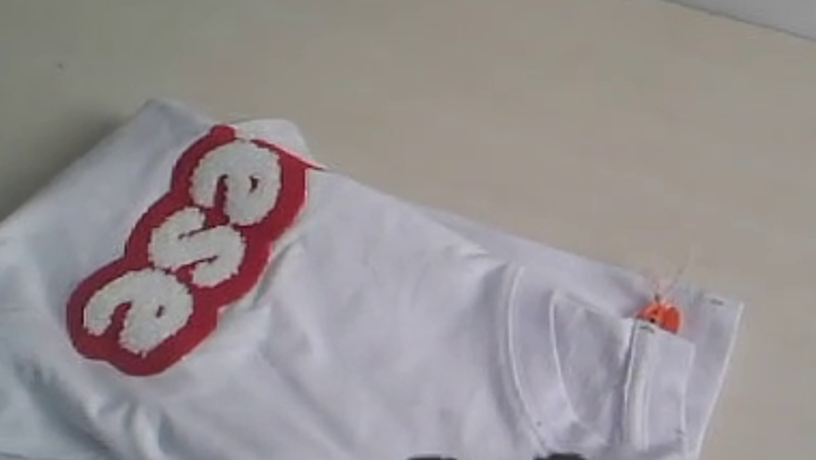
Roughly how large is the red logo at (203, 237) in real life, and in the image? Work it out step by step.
Actual size ≈ 12.2 cm
Edges: (107, 359), (277, 146)
Apparent size = √((277 - 107)² + (359 - 146)²) = 273 px
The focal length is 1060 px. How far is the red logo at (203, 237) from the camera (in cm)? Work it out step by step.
Depth = focal length · actual size / apparent size = 1060 · 12.2 / 273 = 47.4 cm
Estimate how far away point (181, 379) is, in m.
0.433
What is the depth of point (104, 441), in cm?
41.1
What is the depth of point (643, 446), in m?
0.417
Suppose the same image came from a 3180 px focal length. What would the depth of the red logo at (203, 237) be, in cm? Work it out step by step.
Depth = focal length · actual size / apparent size = 3180 · 12.2 / 273 = 142.1 cm
